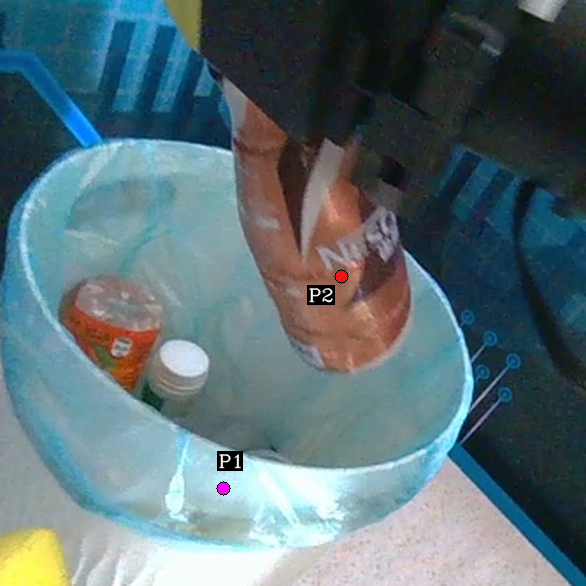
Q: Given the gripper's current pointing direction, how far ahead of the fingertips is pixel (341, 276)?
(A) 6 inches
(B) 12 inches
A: (A) 6 inches
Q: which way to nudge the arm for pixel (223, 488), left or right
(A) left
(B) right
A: (A) left
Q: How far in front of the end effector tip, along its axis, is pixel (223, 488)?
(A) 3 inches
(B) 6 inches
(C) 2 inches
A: (B) 6 inches
